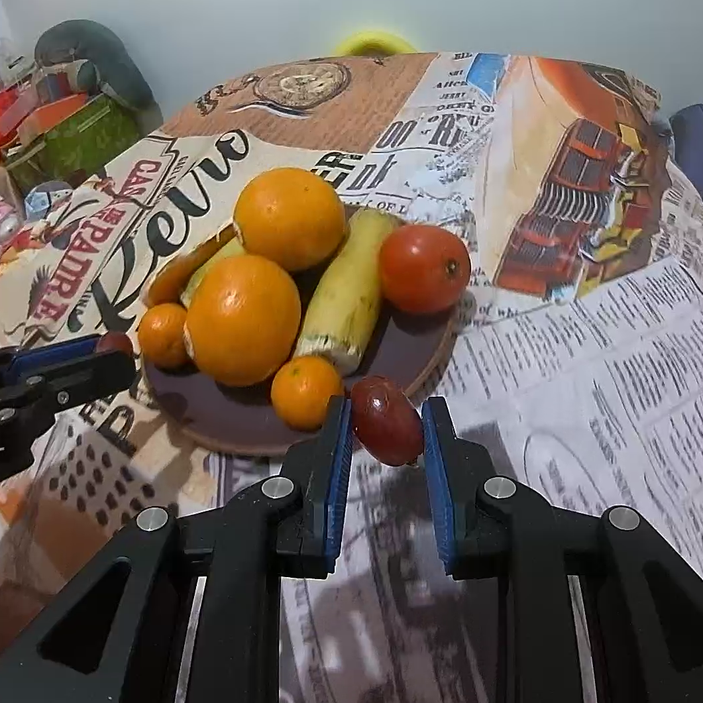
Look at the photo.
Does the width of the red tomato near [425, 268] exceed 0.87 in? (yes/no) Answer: yes
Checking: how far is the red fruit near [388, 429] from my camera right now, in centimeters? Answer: 11 cm
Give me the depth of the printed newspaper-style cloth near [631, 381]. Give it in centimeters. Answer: 19 cm
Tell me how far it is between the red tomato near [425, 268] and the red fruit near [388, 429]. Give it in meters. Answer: 0.10 m
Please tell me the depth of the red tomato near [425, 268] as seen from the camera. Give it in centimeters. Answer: 20 cm
